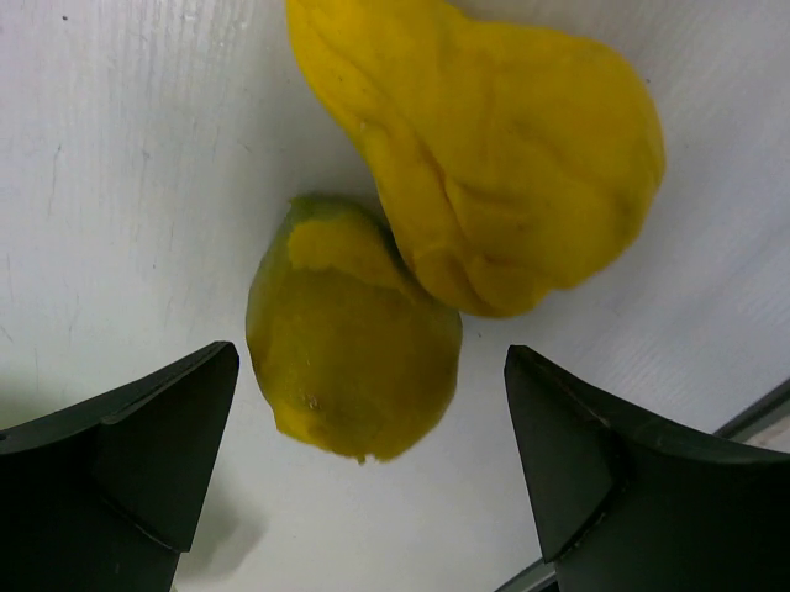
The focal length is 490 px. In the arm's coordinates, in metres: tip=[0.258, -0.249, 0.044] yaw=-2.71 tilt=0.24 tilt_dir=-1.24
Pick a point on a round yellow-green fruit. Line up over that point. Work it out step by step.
Round yellow-green fruit: at (352, 352)
Going straight down, the gripper lands at: (368, 355)
Offset right in the image: about -0.003 m
Offset up in the image: about 0.022 m
Image right, in the arm's axes = (cos(yaw), sin(yaw)) = (cos(-2.71), sin(-2.71)) = (-0.908, -0.418)
Image up, in the arm's axes = (-sin(yaw), cos(yaw)) = (0.418, -0.908)
Move = offset right * image right + offset up * image up = -0.003 * (-0.908, -0.418) + 0.022 * (0.418, -0.908) = (0.012, -0.019) m
Target = tip + move = (0.258, -0.249) + (0.012, -0.019) = (0.270, -0.268) m
Length of the move = sqrt(0.012^2 + (-0.019)^2) = 0.022 m
Lined up before moving (within 0.02 m)? 0.022 >= 0.02, so no
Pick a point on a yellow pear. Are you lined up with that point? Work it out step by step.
Yellow pear: at (494, 148)
Going straight down, the gripper lands at: (368, 355)
Offset right in the image: about 0.025 m
Offset up in the image: about 0.073 m
Image right, in the arm's axes = (cos(yaw), sin(yaw)) = (cos(-2.71), sin(-2.71)) = (-0.908, -0.418)
Image up, in the arm's axes = (-sin(yaw), cos(yaw)) = (0.418, -0.908)
Move = offset right * image right + offset up * image up = 0.025 * (-0.908, -0.418) + 0.073 * (0.418, -0.908) = (0.008, -0.077) m
Target = tip + move = (0.258, -0.249) + (0.008, -0.077) = (0.266, -0.326) m
Length of the move = sqrt(0.008^2 + (-0.077)^2) = 0.077 m
Lined up (within 0.02 m)? 0.077 >= 0.02, so no
